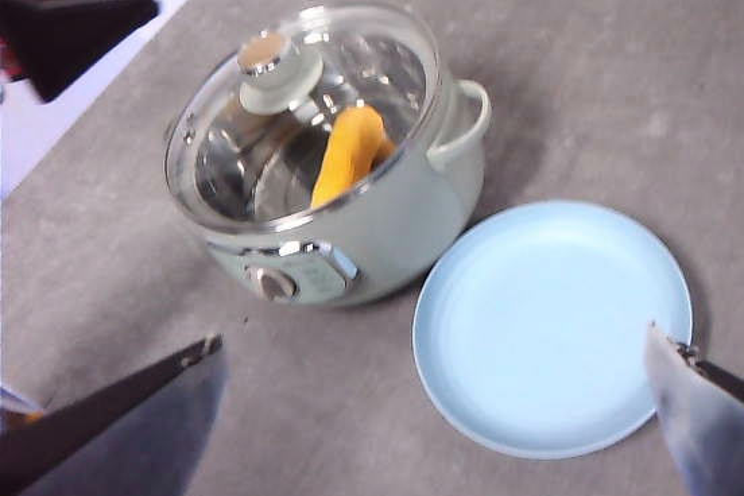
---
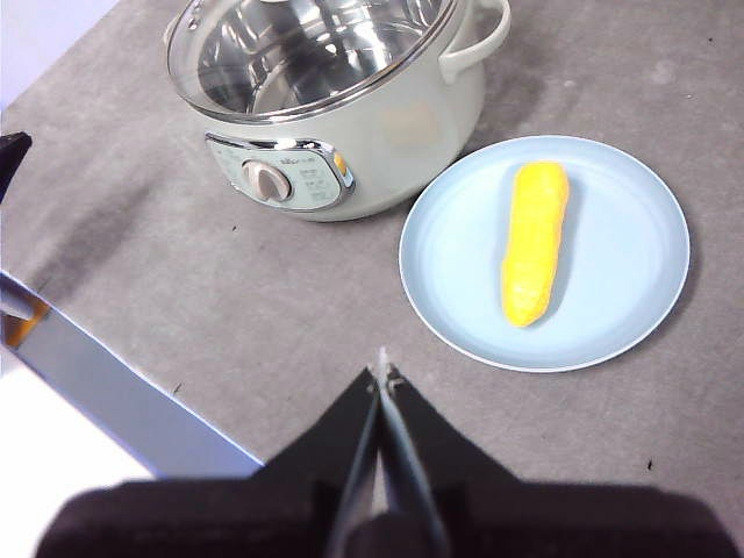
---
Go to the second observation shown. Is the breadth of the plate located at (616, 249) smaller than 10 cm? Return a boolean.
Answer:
False
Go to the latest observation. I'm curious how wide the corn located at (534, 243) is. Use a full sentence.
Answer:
The estimated width of the corn located at (534, 243) is 3.5 cm.
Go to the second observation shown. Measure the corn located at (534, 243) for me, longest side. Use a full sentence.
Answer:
In the real world, the longest dimension of the corn located at (534, 243) is about 12.6 cm.
